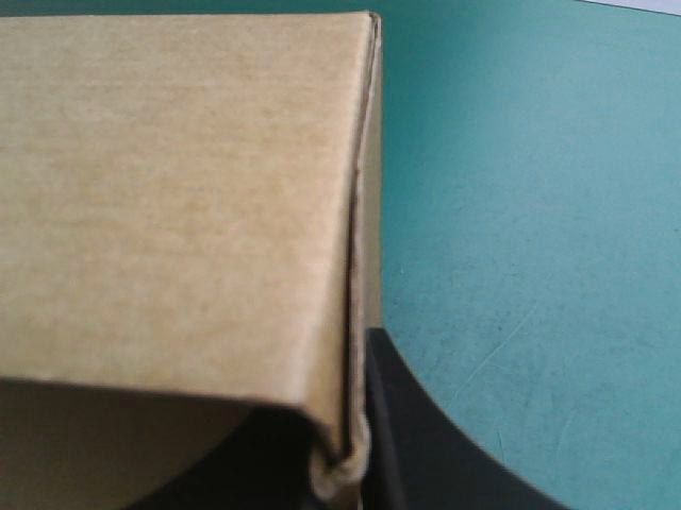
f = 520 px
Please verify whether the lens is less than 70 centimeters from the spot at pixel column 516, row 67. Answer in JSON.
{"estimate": true}
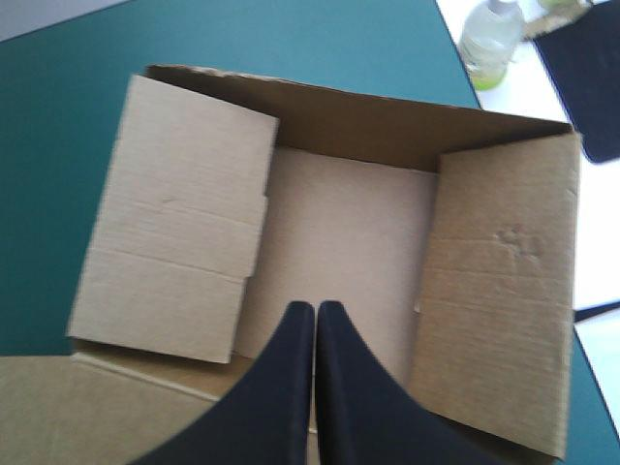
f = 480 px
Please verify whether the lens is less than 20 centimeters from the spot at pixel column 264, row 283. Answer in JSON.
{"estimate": false}
